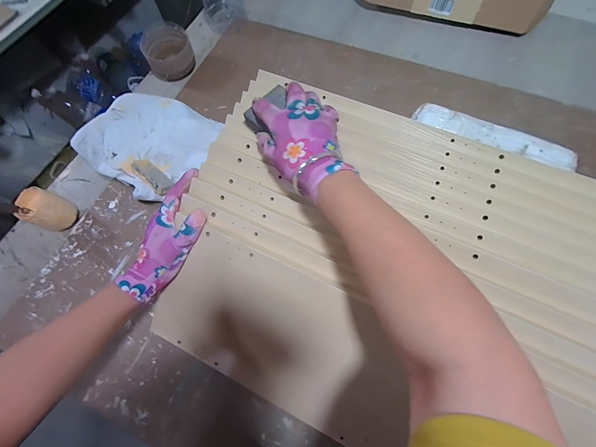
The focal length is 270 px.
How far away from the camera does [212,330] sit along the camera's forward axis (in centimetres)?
37.4

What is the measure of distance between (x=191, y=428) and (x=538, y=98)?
2.837 ft

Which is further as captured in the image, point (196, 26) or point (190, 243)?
point (196, 26)

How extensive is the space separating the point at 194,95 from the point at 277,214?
427 millimetres

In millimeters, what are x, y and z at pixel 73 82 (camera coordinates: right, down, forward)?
(-967, -609, 1162)

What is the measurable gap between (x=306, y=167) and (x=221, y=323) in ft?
0.776

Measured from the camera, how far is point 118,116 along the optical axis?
0.562m

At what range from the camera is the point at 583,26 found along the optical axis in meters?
0.628

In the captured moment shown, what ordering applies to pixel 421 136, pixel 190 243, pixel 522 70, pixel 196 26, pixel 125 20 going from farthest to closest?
pixel 125 20, pixel 196 26, pixel 522 70, pixel 421 136, pixel 190 243

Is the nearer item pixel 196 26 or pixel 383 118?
pixel 383 118

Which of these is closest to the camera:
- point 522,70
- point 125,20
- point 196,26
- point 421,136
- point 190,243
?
point 190,243

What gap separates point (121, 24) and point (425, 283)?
175.5 cm

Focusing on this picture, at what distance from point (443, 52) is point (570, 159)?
1.278 ft

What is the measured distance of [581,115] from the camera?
21.50 inches

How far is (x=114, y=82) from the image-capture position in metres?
1.163

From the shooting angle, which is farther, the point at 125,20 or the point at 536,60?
the point at 125,20

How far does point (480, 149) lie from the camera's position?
1.191ft

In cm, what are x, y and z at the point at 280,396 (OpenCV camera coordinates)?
(-2.3, 22.7, 35.5)

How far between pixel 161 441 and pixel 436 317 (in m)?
0.408

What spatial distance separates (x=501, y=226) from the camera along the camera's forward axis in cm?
32.2

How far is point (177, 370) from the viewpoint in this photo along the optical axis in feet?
1.312

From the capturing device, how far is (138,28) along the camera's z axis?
4.432ft

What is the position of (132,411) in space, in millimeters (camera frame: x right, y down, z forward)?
(-234, 266, 382)
